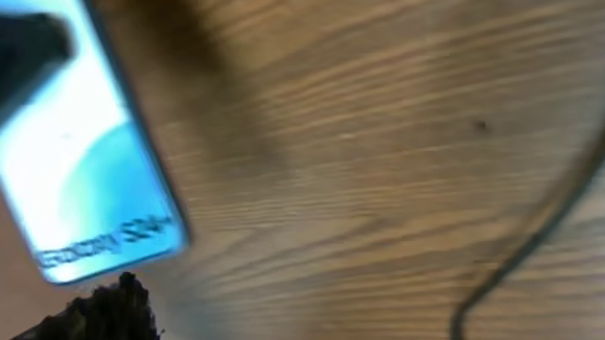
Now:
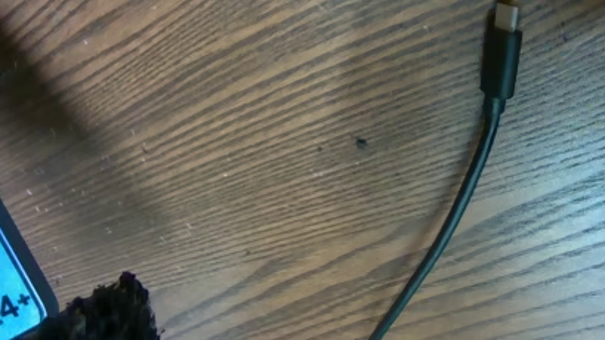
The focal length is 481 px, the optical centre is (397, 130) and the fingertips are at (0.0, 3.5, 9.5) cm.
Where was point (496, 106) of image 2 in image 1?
out of view
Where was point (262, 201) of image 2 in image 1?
[377, 165]
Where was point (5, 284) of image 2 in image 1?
[152, 204]
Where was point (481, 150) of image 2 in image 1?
[602, 152]
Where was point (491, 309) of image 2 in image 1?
[583, 302]
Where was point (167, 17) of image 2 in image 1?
out of view
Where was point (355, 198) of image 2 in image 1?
[467, 176]
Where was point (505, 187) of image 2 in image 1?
out of view
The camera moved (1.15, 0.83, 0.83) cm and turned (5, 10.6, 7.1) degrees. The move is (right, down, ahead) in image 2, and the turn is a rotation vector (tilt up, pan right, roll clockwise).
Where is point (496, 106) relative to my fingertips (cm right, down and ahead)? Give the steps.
Match in image 1: out of view, so can't triangulate
Estimated depth ≈ 14.7 cm
Right of the camera = (x - centre x) · depth / focal length = (496 - 397) · 14.7 / 481 = 3.0 cm
Down from the camera = (y - centre y) · depth / focal length = (106 - 130) · 14.7 / 481 = -0.7 cm
From the fingertips = (right, down, depth) - fingertips = (3.0, -0.7, 14.7) - (0.0, 3.5, 9.5) = (3.0, -4.2, 5.2) cm
Would closing now pinch that exact spot? no
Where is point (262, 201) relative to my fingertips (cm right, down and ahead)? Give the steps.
Match in image 1: (377, 165)
Lens distortion: small
Without the rotation = (377, 165) rotated by (-5, -10.6, -7.1) degrees = (293, 217)
Shift in x = 293 - 262 = 31 px
Pixels from centre = 293 - 397 = -104 px
Depth = (focal length · move right - pixels from centre · move ahead) / shift = (481 · 1.15 - (-104) · 0.83) / 31 = (553.15 - (-86.32)) / 31 = 639.47 / 31 = 20.6 cm
Right of the camera = (x - centre x) · depth / focal length = (262 - 397) · 20.6 / 481 = -5.8 cm
Down from the camera = (y - centre y) · depth / focal length = (201 - 130) · 20.6 / 481 = 3.0 cm
From the fingertips = (right, down, depth) - fingertips = (-5.8, 3.0, 20.6) - (0.0, 3.5, 9.5) = (-5.8, -0.5, 11.1) cm
Would closing now pinch that exact spot? no
